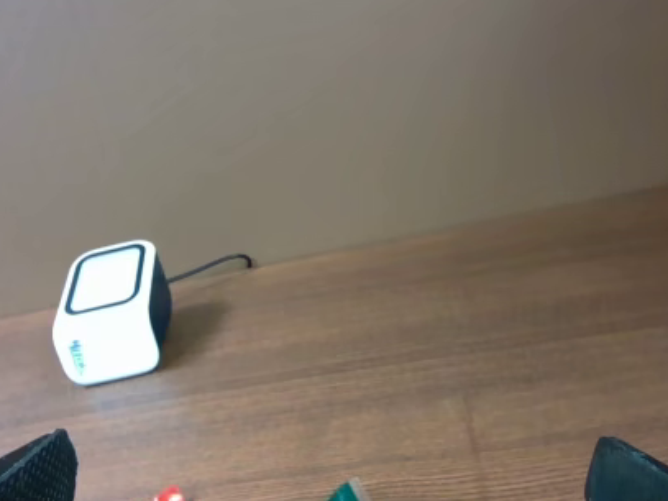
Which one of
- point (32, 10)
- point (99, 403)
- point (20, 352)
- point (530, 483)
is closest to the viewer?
point (530, 483)

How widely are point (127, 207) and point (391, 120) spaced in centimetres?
31.1

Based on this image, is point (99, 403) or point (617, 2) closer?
point (99, 403)

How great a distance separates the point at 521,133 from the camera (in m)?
0.573

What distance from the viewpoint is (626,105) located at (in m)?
0.562

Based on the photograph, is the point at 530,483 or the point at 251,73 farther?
the point at 251,73

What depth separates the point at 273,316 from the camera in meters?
0.520

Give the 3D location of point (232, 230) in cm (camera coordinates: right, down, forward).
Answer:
(-11.8, -2.3, 61.8)

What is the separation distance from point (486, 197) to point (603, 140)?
0.443ft

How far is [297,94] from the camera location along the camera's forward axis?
1.820ft

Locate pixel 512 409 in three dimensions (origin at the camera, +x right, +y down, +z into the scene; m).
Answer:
(0.116, 0.104, 0.343)

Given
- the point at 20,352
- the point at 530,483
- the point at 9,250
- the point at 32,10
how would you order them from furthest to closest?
the point at 9,250 > the point at 20,352 > the point at 32,10 > the point at 530,483

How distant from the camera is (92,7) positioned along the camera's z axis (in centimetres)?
51.8

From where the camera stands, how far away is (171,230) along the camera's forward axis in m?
0.618

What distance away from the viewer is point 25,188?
23.44 inches

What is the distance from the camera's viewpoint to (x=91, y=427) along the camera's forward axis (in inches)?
16.51

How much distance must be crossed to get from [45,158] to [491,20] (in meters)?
0.489

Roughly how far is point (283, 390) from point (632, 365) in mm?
249

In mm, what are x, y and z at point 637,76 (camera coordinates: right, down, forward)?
(312, -178, 549)

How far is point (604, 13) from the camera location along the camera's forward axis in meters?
0.524

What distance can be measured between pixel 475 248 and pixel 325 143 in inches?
7.62

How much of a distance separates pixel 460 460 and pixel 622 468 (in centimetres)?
25.1
